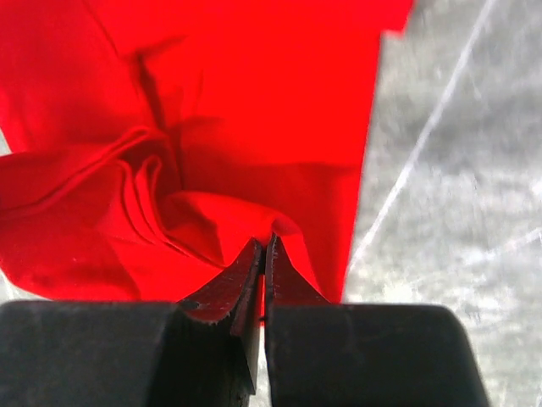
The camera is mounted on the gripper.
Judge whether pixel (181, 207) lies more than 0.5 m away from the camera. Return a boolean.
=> False
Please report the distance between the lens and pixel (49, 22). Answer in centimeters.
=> Depth: 18.3 cm.
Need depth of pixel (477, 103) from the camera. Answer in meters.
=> 0.164 m or so.
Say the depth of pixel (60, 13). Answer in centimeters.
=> 17.9 cm from the camera.
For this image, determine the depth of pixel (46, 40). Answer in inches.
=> Pixel (46, 40) sits about 7.4 in away.
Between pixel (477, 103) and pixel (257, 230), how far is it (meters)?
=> I get 0.126 m.
